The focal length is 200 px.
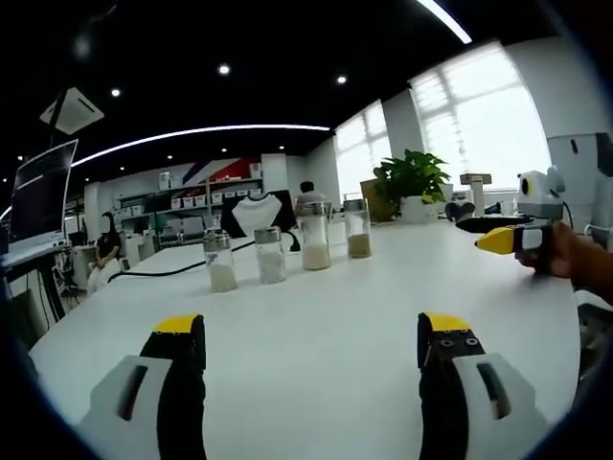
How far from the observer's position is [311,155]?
17.430 feet

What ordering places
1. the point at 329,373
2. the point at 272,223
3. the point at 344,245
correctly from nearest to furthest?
the point at 329,373 → the point at 344,245 → the point at 272,223

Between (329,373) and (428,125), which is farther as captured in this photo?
(428,125)

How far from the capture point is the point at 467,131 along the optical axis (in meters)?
1.620

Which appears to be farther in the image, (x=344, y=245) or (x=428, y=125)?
(x=428, y=125)

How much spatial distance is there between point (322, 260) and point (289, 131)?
4.940 meters

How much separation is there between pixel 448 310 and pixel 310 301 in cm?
16.0

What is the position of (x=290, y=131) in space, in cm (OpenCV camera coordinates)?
(-54.9, -241.3, 459.8)

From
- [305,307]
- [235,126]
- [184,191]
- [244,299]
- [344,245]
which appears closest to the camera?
[305,307]

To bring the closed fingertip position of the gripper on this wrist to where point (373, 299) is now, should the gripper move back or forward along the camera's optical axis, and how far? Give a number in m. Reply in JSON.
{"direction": "forward", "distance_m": 0.094}

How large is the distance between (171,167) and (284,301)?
5.605 m

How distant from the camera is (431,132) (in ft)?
6.869

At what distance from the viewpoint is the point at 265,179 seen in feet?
16.270

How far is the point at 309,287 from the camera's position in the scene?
0.921 ft

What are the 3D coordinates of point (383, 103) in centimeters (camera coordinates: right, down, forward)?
(114.9, -201.7, 266.4)

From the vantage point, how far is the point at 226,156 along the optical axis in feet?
15.473

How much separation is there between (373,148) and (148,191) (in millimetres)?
5260

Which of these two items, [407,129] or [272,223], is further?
[407,129]

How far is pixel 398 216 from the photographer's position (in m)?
1.015

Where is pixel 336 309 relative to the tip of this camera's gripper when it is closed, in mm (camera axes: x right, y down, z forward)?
(29, 38, 84)

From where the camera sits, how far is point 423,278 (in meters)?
0.250

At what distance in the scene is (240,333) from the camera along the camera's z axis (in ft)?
0.547

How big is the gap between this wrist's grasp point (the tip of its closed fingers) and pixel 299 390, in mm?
59

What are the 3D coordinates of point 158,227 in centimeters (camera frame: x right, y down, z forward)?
(-261.2, -1.6, 268.1)

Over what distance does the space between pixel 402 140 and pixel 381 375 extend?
120.83 inches

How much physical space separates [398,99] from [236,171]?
4125 millimetres

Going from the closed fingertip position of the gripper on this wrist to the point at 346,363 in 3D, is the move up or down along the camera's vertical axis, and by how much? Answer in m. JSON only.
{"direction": "down", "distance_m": 0.047}
